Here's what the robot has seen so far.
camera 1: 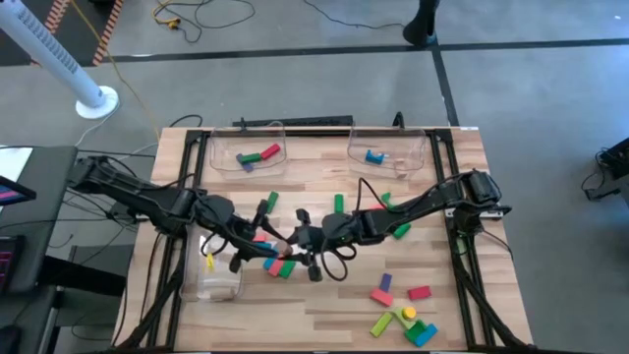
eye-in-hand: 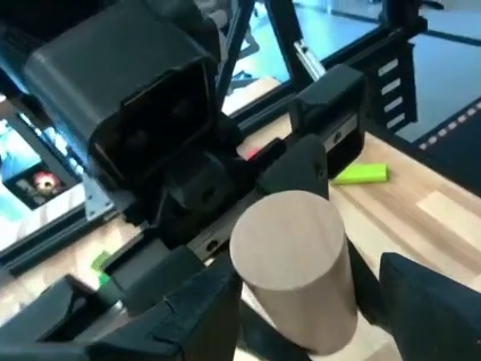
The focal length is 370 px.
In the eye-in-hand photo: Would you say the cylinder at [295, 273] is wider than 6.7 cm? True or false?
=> False.
